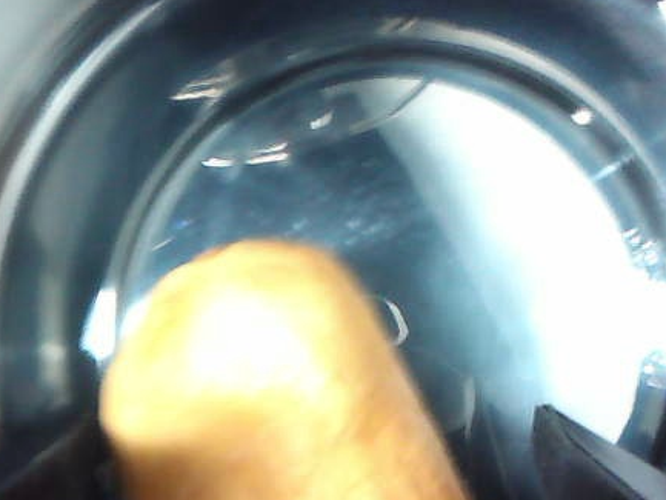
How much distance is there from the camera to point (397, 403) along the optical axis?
106 mm

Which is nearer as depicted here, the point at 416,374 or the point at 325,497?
the point at 325,497

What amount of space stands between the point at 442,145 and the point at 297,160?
3.5 centimetres

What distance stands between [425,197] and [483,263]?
2.1 centimetres

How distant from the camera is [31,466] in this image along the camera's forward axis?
0.099m

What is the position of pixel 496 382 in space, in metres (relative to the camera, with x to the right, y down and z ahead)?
(0.039, 0.031, 0.166)

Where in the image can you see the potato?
(286, 468)

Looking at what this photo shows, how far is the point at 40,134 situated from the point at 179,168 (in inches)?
1.31

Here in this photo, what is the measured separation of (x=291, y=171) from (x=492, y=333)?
0.062 m

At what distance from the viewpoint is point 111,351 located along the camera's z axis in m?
0.168

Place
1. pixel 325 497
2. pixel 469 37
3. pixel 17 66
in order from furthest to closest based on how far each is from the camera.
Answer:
pixel 469 37, pixel 17 66, pixel 325 497

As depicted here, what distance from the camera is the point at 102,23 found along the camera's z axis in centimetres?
13.9

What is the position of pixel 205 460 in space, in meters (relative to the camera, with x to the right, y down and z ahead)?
(-0.019, 0.031, 0.101)

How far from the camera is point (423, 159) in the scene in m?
0.168

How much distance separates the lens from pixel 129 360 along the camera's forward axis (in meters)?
0.109

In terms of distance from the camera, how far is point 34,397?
0.154 meters

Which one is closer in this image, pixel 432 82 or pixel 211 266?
pixel 211 266

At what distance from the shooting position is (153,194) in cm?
16.8
